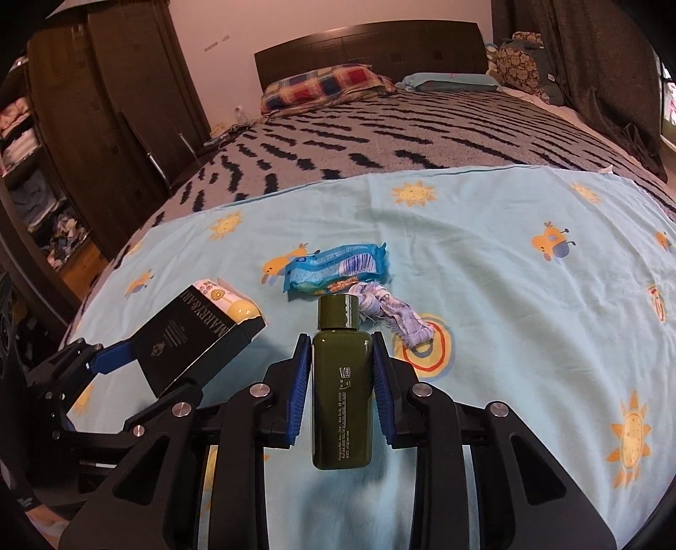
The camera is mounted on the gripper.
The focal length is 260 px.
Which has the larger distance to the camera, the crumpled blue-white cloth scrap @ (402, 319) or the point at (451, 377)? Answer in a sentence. Of the crumpled blue-white cloth scrap @ (402, 319) and the point at (451, 377), the more remote from the camera is the crumpled blue-white cloth scrap @ (402, 319).
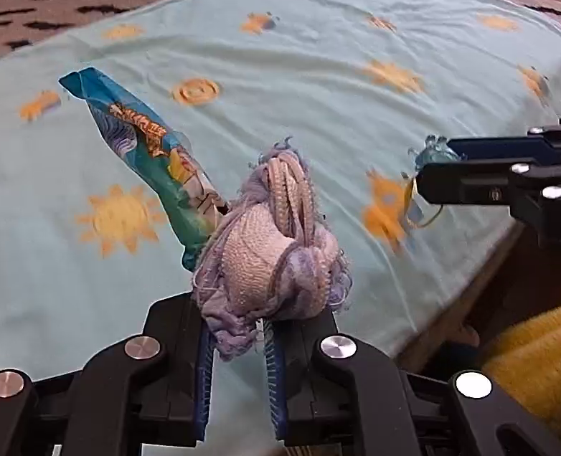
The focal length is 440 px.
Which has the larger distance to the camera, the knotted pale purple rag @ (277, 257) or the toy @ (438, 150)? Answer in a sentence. Of the knotted pale purple rag @ (277, 257) and the toy @ (438, 150), the more remote from the camera is the toy.
